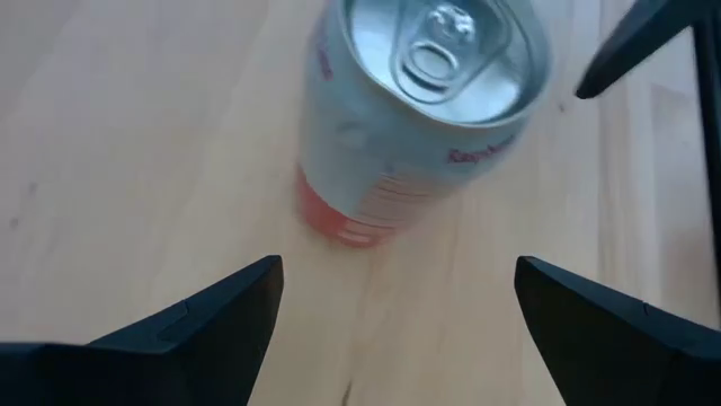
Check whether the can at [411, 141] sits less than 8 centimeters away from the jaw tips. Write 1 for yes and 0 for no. 1
